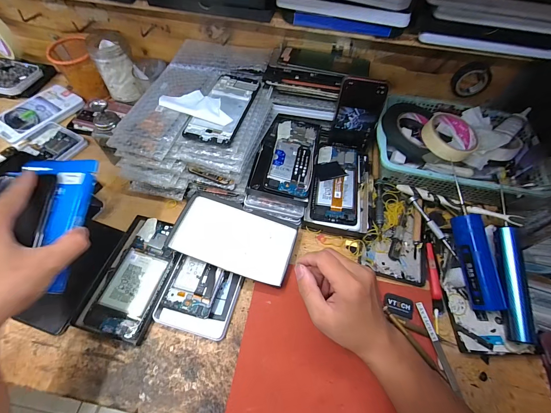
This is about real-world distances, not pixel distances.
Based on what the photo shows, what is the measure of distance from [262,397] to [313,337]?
0.092m

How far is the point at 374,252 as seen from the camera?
1.379 ft

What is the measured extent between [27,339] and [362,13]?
616mm

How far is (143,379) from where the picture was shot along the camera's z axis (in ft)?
1.072

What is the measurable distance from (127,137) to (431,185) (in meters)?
0.485

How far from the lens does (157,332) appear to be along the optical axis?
357 mm

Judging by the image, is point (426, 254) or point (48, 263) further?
point (426, 254)

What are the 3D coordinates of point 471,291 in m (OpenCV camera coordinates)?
(0.271, 0.118, 0.365)

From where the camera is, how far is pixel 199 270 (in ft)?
1.265

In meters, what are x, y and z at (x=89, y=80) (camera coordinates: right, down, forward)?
(-0.390, -0.263, 0.553)

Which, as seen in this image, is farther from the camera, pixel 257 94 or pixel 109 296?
pixel 257 94

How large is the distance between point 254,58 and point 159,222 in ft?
1.054

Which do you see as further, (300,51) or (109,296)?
(300,51)

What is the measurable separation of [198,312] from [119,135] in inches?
10.75

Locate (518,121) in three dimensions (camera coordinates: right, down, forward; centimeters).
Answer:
(41.4, -14.4, 45.0)

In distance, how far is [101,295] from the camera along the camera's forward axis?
0.357 metres

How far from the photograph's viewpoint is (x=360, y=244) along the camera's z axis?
16.60 inches

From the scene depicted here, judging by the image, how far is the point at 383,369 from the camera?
0.283 meters

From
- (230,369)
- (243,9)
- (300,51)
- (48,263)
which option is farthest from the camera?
(300,51)

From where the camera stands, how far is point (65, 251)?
0.266 m

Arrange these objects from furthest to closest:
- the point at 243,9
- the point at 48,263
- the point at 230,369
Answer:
1. the point at 243,9
2. the point at 230,369
3. the point at 48,263

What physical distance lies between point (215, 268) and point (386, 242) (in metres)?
0.271

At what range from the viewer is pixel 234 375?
0.330m
